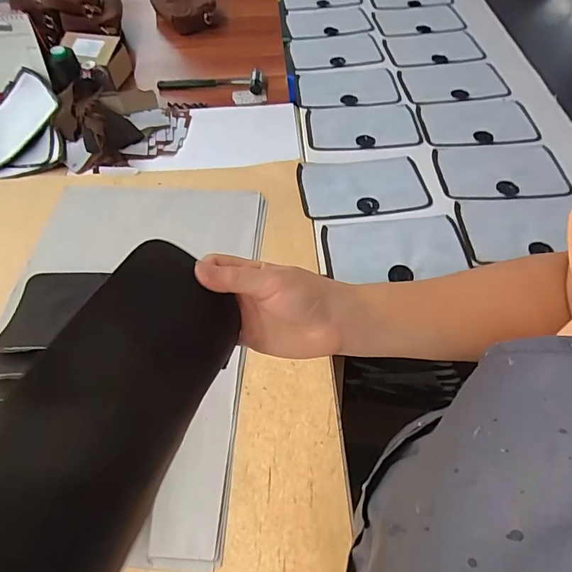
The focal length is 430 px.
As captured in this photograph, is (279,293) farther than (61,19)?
No

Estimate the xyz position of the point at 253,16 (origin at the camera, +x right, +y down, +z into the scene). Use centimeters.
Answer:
(-8.7, -71.4, 114.6)

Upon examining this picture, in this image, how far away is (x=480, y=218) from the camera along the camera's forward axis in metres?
0.721

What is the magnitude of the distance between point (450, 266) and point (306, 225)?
231mm

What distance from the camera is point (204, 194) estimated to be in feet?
2.456

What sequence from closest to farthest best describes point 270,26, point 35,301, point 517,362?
1. point 517,362
2. point 35,301
3. point 270,26

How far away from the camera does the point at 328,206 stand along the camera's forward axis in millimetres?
742

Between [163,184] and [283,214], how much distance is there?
0.763 feet

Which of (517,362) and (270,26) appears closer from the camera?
(517,362)

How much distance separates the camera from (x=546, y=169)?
76.5 cm

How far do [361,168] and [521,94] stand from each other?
395 millimetres

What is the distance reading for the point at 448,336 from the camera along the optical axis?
332mm

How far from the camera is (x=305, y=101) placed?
3.111 ft

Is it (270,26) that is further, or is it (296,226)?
(270,26)

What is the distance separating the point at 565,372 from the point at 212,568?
42.2 centimetres

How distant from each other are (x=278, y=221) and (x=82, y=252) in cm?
31.5

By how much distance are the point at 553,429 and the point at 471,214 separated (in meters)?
0.613

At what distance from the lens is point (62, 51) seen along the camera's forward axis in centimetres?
84.7

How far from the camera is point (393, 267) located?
0.661m

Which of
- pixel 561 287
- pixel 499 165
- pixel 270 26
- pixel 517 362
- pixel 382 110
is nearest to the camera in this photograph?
pixel 517 362

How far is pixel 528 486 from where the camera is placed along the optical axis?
177 millimetres

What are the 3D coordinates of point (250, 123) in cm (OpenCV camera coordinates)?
(-7.5, -34.1, 90.9)

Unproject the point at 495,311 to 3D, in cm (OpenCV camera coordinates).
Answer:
(16.1, 1.9, 33.3)
